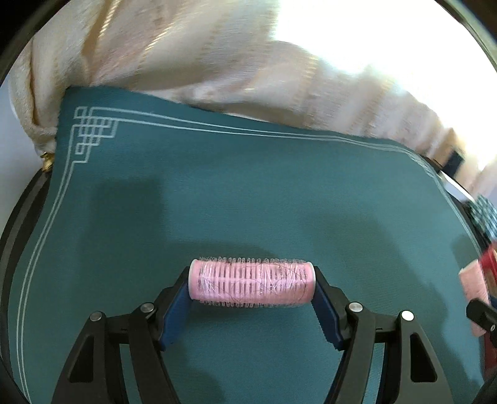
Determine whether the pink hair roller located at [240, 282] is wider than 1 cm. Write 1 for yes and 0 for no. 1
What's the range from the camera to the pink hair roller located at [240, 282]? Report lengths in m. about 0.095 m
